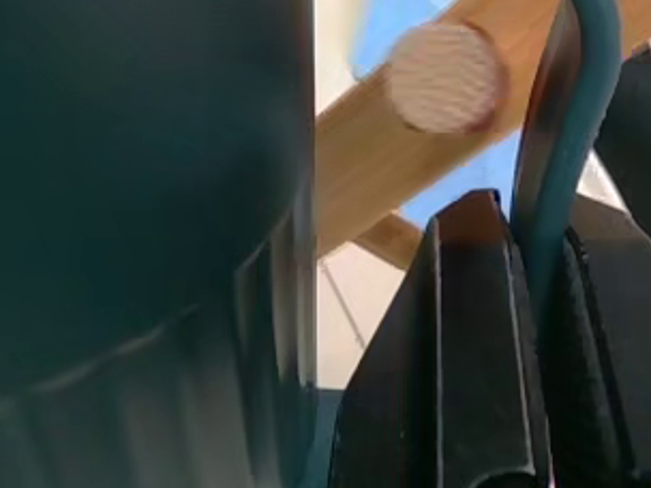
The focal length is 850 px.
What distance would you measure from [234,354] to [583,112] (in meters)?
0.043

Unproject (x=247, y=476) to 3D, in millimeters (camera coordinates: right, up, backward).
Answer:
(-9, -27, -103)

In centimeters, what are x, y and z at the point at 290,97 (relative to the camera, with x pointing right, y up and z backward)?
(-0.3, 1.4, -8.2)

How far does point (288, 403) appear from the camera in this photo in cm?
10.7

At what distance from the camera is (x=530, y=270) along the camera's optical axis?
0.261ft

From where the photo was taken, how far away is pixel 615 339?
2.58 inches

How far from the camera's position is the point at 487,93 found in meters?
0.113

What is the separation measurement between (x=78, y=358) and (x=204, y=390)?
16 mm

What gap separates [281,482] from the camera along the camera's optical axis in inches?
4.44

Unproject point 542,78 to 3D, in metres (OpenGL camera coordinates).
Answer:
(0.021, 0.016, -0.080)

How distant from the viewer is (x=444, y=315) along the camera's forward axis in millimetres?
70

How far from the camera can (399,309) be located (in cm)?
7.9

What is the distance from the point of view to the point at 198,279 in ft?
0.263

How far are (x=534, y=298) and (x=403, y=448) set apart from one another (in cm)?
2.4

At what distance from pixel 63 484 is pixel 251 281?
0.084 feet

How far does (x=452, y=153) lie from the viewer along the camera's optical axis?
125 millimetres
